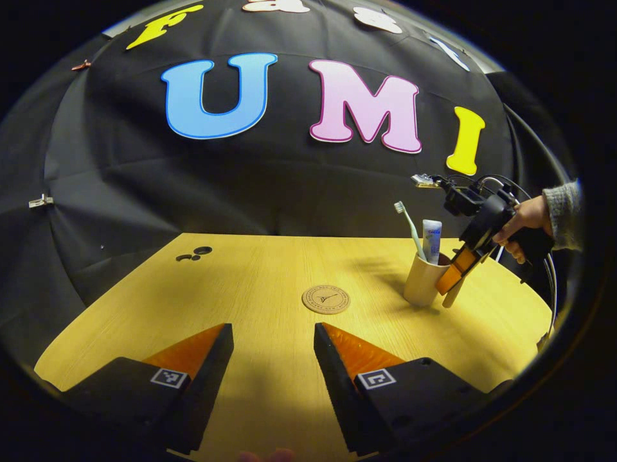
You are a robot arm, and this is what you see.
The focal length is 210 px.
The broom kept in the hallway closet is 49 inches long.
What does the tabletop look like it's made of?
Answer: It looks like it's made of light-coloured wood.
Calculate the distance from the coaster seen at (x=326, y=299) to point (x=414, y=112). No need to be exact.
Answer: Approx. 0.66 m.
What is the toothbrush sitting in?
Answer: A light-coloured cup
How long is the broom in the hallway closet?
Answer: 49 inches
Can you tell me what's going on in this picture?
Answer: A fisheye view past two gripper fingers shows a table with a round disc and a cup of toiletries, a hand holding another gripper at the right, and colourful letters on a dark backdrop.
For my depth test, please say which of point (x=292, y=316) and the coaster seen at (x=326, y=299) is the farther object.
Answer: The coaster seen at (x=326, y=299).
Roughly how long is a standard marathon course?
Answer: About 42 kilometres (26.2 miles)
